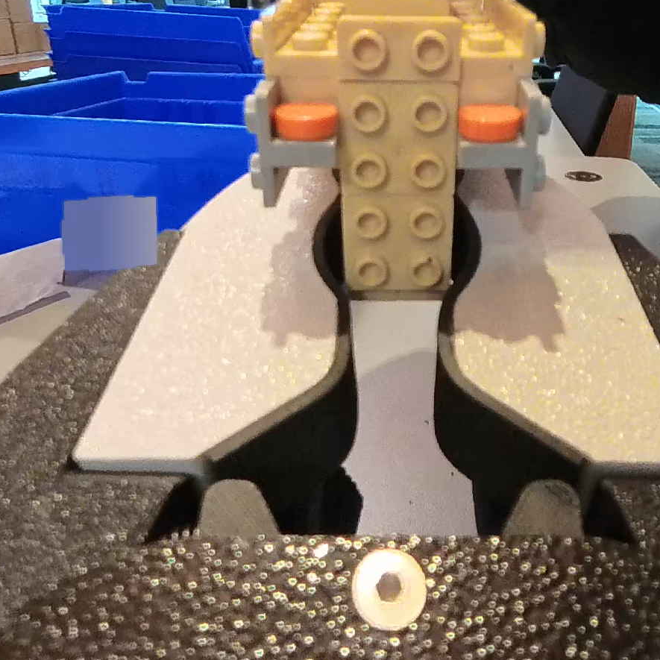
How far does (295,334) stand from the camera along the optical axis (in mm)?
80

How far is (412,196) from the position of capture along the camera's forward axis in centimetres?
8.1

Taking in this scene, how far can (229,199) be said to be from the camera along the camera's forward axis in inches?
3.96

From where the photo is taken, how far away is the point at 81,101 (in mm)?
512

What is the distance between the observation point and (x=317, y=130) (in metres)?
0.07

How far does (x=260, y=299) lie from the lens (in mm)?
85

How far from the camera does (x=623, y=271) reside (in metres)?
0.08

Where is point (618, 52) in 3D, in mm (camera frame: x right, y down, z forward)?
(167, -160, 303)

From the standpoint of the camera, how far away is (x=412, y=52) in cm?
6.7

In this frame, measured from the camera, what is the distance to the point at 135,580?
5.8 centimetres

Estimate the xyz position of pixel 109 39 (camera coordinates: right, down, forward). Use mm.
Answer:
(-271, -359, 704)
